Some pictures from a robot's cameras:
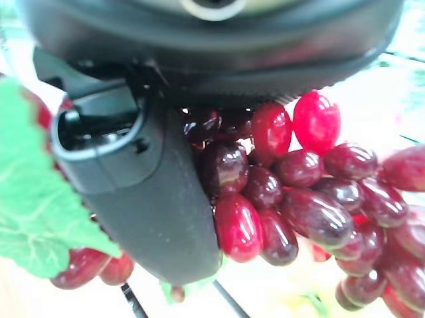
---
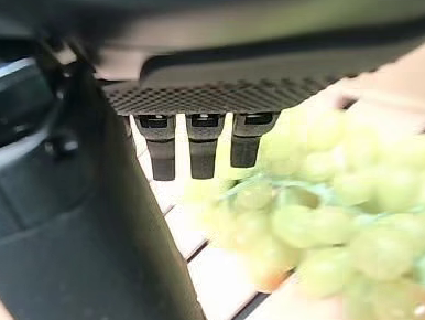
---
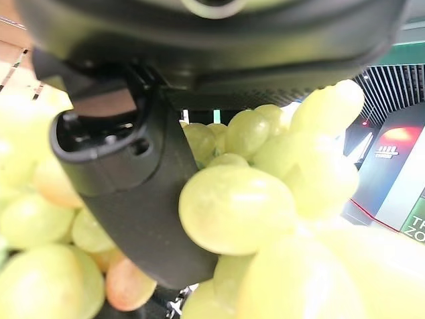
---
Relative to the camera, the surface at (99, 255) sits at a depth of three inches.
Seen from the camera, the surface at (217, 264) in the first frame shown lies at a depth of four inches.
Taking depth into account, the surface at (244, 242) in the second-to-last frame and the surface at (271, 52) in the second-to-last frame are six inches apart.
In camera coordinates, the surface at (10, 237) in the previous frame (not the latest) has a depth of two inches.
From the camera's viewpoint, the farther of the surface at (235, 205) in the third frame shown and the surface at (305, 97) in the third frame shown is the surface at (305, 97) in the third frame shown.
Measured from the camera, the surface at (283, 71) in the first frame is three inches away.
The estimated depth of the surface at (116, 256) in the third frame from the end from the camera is four inches.
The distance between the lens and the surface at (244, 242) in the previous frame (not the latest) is seven inches.
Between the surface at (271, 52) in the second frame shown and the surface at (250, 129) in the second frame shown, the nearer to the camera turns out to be the surface at (271, 52) in the second frame shown.
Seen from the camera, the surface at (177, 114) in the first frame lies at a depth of three inches.
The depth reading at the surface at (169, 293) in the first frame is four inches.
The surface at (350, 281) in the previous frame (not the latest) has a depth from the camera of six inches.
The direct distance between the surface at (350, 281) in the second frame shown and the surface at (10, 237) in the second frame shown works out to six inches.
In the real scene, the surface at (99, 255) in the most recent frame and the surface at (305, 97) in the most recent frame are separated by four inches, point to point.
